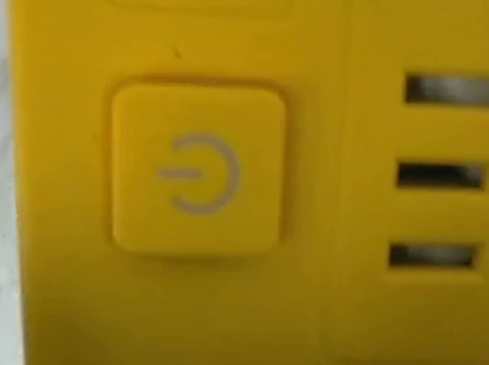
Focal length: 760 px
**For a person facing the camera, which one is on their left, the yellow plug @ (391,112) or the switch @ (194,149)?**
the yellow plug

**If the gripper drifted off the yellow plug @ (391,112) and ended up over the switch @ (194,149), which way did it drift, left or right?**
left

